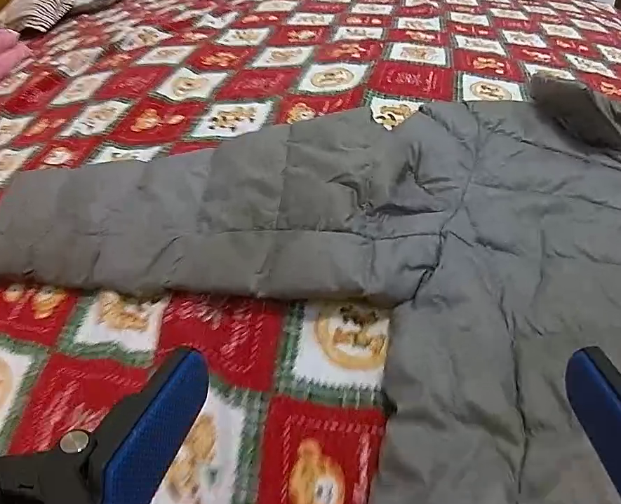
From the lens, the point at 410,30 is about 58.1 centimetres away.
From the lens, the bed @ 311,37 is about 56.9 centimetres away.
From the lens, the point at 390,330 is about 21.8 centimetres away.
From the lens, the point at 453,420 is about 16.3 centimetres away.
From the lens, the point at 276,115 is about 40.3 centimetres away.
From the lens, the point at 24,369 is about 21.6 centimetres away.
